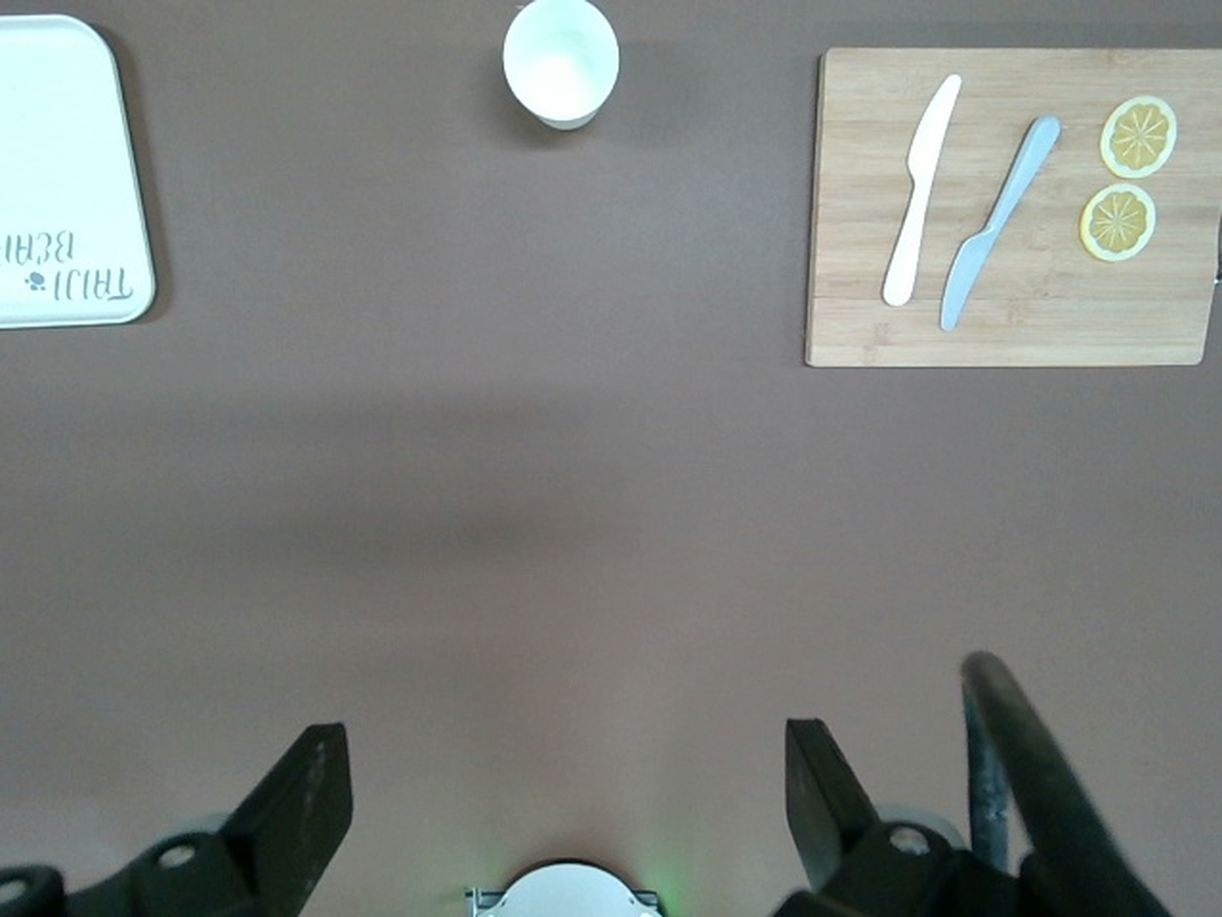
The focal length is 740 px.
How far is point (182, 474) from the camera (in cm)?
61.9
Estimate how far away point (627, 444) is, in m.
0.621
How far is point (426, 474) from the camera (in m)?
0.623
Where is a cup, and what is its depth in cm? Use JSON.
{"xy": [562, 48], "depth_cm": 53.9}
